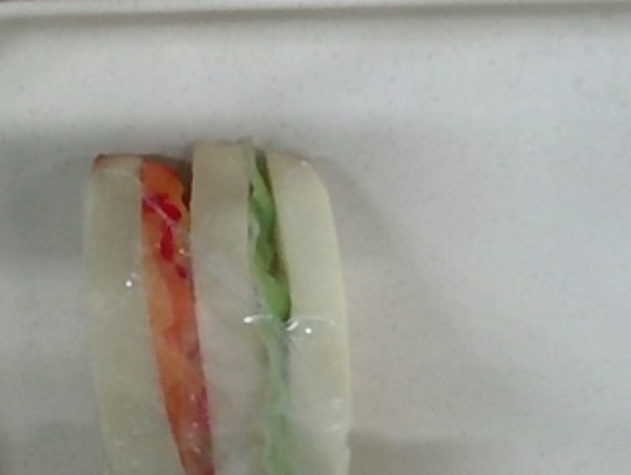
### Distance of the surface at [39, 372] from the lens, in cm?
About 18.6 centimetres.

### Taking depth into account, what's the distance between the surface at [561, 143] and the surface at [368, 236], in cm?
About 4.6 centimetres.

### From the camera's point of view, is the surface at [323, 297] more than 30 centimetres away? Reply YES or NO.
NO.

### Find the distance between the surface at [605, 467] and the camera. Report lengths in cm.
About 18.8 centimetres.

